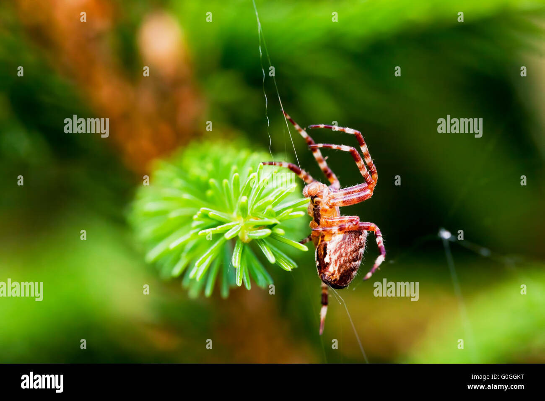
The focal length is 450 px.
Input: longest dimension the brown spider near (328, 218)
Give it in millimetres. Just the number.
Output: 25
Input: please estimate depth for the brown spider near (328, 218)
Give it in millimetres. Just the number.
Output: 55
